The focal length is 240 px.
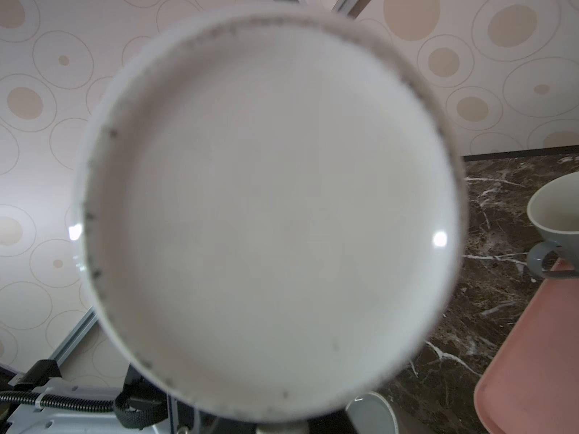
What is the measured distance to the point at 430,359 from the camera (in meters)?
0.370

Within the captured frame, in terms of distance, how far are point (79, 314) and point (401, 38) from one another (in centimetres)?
89.7

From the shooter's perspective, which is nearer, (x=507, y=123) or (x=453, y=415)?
(x=453, y=415)

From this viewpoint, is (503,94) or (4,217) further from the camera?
(4,217)

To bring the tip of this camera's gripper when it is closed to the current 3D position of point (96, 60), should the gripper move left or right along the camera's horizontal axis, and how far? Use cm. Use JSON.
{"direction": "left", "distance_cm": 40.8}

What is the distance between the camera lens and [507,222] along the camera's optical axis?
41.0 centimetres

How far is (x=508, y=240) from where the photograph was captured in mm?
391

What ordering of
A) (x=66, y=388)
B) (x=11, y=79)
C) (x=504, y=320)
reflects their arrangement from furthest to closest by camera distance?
(x=11, y=79) > (x=504, y=320) > (x=66, y=388)

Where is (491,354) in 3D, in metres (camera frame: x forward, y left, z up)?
(0.320, -0.261, -0.166)

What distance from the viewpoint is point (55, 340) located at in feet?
1.784

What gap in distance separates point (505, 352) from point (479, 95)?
42.4 cm

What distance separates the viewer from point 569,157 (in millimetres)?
399

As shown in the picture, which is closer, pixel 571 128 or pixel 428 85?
pixel 571 128

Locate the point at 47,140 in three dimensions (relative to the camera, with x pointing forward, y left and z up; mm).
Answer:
(495, 507, 150)

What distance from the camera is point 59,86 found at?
1.608ft

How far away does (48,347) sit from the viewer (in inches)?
21.33

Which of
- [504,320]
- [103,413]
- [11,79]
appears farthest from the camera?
[11,79]

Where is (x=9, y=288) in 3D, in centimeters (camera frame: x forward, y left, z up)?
(50.7, 60.1, -14.4)

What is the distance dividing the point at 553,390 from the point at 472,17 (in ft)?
1.581

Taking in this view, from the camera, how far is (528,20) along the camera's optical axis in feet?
1.139

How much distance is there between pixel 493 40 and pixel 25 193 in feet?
2.989

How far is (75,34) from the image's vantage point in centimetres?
48.8

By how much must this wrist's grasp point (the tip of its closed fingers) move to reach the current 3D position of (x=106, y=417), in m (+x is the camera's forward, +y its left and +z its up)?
(0.162, 0.193, -0.152)

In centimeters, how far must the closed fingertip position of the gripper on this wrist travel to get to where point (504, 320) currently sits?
38.5

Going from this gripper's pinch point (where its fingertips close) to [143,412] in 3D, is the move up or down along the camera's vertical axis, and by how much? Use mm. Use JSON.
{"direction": "down", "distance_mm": 122}

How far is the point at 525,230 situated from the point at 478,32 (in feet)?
1.000

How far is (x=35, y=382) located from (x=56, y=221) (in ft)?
1.140
